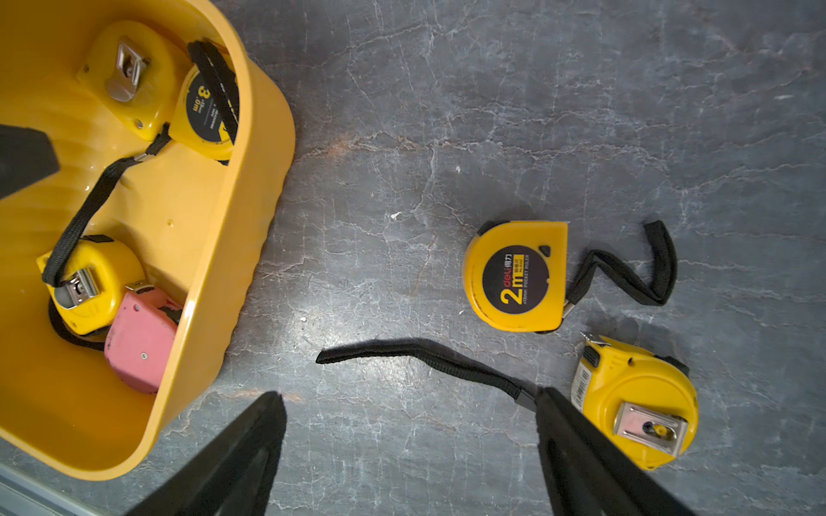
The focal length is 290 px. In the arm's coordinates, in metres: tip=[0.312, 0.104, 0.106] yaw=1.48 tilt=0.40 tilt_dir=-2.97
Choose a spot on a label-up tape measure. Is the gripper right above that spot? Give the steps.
Label-up tape measure: pixel (517, 277)
Going straight down, the gripper lands at: (425, 320)
Gap right in the image ≈ 0.051 m
Gap up in the image ≈ 0.033 m
Image right, in the arm's axes = (cos(yaw), sin(yaw)) = (cos(1.48), sin(1.48)) = (0.091, 0.996)
Image up, in the arm's axes = (-sin(yaw), cos(yaw)) = (-0.996, 0.091)
Move = gap right · image right + gap up · image up = 0.051 · (0.091, 0.996) + 0.033 · (-0.996, 0.091) = (-0.028, 0.054) m
New position = tip + move = (0.312, 0.104) + (-0.028, 0.054) = (0.284, 0.158) m
Distance to move = √((-0.028)² + 0.054²) = 0.061 m
Lined up (within 0.02 m)? 0.061 ≥ 0.02, so no
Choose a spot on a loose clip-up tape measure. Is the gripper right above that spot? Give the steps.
Loose clip-up tape measure: pixel (639, 401)
Going straight down, the gripper lands at: (425, 320)
Gap right in the image ≈ 0.117 m
Gap up in the image ≈ -0.028 m
Image right, in the arm's axes = (cos(yaw), sin(yaw)) = (cos(1.48), sin(1.48)) = (0.091, 0.996)
Image up, in the arm's axes = (-sin(yaw), cos(yaw)) = (-0.996, 0.091)
Move = gap right · image right + gap up · image up = 0.117 · (0.091, 0.996) + (-0.028) · (-0.996, 0.091) = (0.039, 0.114) m
New position = tip + move = (0.312, 0.104) + (0.039, 0.114) = (0.351, 0.218) m
Distance to move = √(0.039² + 0.114²) = 0.120 m
Lined up (within 0.02 m)? 0.120 ≥ 0.02, so no
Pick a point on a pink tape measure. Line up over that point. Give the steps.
Pink tape measure: pixel (140, 338)
Going straight down, the gripper lands at: (425, 320)
Gap right in the image ≈ -0.191 m
Gap up in the image ≈ -0.013 m
Image right, in the arm's axes = (cos(yaw), sin(yaw)) = (cos(1.48), sin(1.48)) = (0.091, 0.996)
Image up, in the arm's axes = (-sin(yaw), cos(yaw)) = (-0.996, 0.091)
Move = gap right · image right + gap up · image up = -0.191 · (0.091, 0.996) + (-0.013) · (-0.996, 0.091) = (-0.004, -0.191) m
New position = tip + move = (0.312, 0.104) + (-0.004, -0.191) = (0.308, -0.087) m
Distance to move = √((-0.004)² + (-0.191)²) = 0.191 m
Lined up before moving (within 0.02 m)? 0.191 ≥ 0.02, so no
